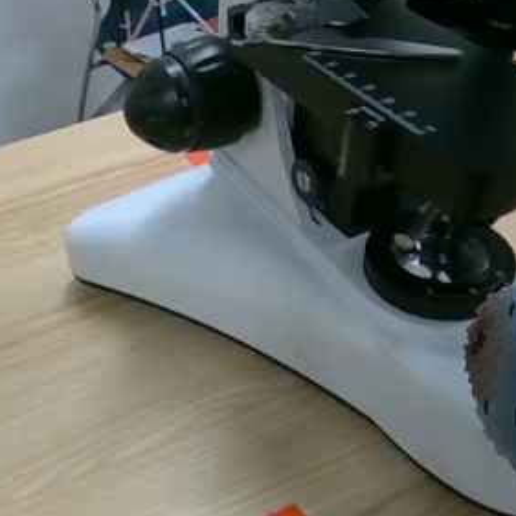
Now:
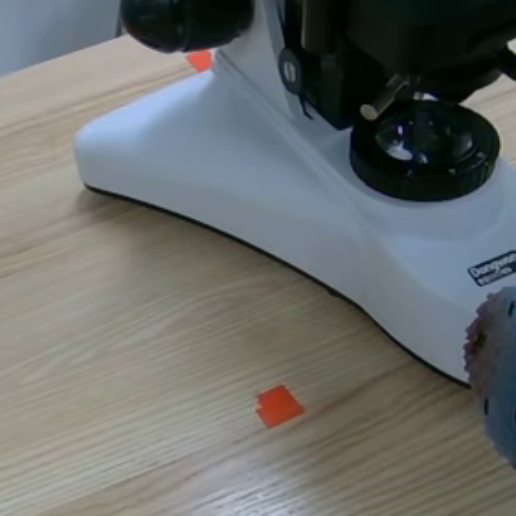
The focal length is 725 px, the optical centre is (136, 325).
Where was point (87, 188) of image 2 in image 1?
[77, 279]
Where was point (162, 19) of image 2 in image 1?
[171, 121]
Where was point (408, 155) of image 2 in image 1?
[427, 272]
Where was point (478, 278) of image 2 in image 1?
hidden
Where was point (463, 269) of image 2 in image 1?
hidden
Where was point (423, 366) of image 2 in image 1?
[438, 483]
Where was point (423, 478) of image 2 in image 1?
out of view
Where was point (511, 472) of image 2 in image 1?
out of view
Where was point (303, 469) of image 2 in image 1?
out of view
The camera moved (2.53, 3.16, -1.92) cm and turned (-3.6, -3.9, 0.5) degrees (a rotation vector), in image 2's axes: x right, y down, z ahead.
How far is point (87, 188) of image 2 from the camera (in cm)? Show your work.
Same point in image 1: (77, 279)
Lens distortion: small
Without the rotation = (77, 279) rotated by (3.6, 3.9, -0.5) degrees = (126, 234)
Parallax in y = 234 - 188 = 46 px
Pixels from centre = 234 - 325 = -91 px
Depth = (focal length * move down - pixels from centre * move ahead) / parallax = (725 * 3.16 - (-91) * (-1.92)) / 46 = (2291 - 174.72) / 46 = 2116.28 / 46 = 46.0 cm
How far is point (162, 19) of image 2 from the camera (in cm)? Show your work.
Same point in image 1: (171, 121)
Lens distortion: small
Without the rotation = (171, 121) rotated by (3.6, 3.9, -0.5) degrees = (220, 69)
Parallax in x = 220 - 162 = 58 px
Pixels from centre = 220 - 136 = 84 px
Depth = (focal length * move right - pixels from centre * move ahead) / parallax = (725 * 2.53 - 84 * (-1.92)) / 58 = (1834.25 - (-161.28)) / 58 = 1995.53 / 58 = 34.4 cm
